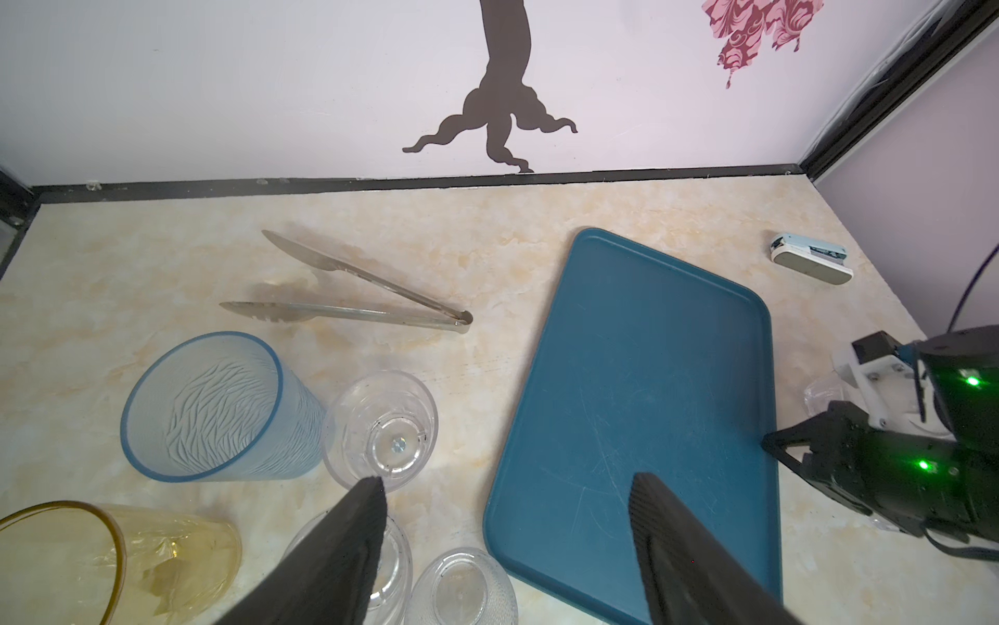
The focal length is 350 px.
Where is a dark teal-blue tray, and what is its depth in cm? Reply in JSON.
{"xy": [649, 378], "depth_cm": 39.5}
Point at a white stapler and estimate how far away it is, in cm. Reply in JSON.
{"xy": [810, 259], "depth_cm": 49.0}
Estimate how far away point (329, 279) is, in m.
0.400
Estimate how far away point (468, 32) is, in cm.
38.2
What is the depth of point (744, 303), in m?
0.465
